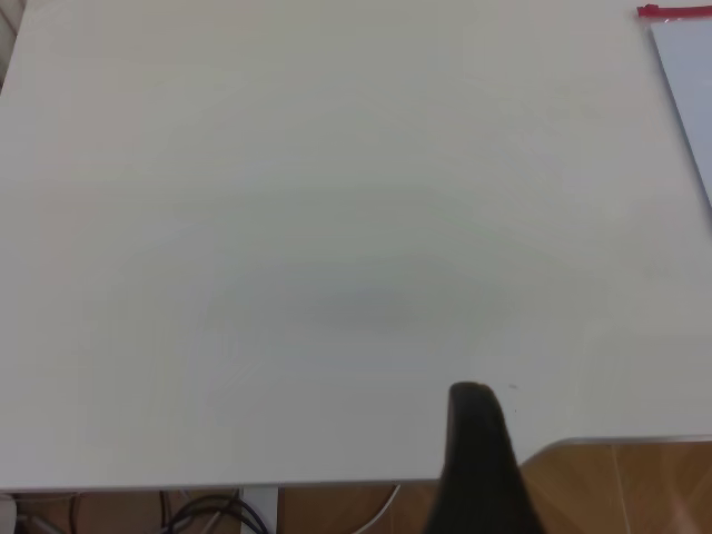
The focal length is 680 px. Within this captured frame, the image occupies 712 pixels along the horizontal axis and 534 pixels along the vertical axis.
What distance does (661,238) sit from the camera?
1.701ft

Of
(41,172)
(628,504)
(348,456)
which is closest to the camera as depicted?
(348,456)

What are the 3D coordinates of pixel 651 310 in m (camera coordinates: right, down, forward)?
(0.207, 0.026, 0.494)

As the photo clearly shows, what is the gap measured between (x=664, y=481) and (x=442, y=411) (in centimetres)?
119.4

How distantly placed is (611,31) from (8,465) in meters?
0.58

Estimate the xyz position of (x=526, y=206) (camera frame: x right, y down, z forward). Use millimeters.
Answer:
(127, -54, 532)

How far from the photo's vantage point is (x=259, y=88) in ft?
1.92

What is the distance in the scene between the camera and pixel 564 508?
3.720 feet

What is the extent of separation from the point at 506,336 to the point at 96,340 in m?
0.29

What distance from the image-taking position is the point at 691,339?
0.48 metres

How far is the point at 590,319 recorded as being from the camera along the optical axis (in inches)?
19.34

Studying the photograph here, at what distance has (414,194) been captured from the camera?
0.54m

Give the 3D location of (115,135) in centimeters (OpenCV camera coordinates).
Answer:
(-20.4, -11.5, 56.3)

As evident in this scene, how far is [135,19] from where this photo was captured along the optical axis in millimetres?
617

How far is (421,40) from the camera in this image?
60.5 cm

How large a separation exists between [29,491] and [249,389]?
0.15 m

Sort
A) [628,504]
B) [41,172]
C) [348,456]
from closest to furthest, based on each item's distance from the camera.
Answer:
[348,456]
[41,172]
[628,504]

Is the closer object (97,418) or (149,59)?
(97,418)

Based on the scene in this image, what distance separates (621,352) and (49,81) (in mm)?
511

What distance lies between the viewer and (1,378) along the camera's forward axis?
0.47 meters

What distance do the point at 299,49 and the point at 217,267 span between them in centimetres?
22.0

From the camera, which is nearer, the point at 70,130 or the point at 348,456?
the point at 348,456
